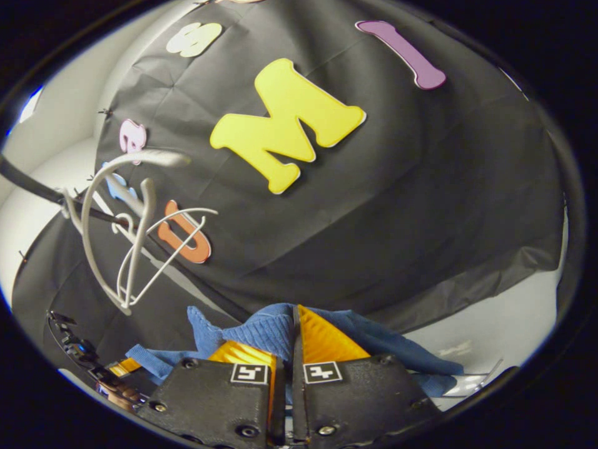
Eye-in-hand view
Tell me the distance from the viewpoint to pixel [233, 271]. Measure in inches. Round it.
Roughly 32 in from the viewpoint.

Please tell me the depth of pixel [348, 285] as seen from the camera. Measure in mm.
Pixel [348, 285] sits about 716 mm away.

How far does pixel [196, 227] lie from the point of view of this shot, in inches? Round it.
That's 28 in.

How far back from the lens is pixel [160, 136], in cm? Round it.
Depth: 51 cm.

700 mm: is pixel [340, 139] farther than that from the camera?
no

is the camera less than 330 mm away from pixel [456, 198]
no

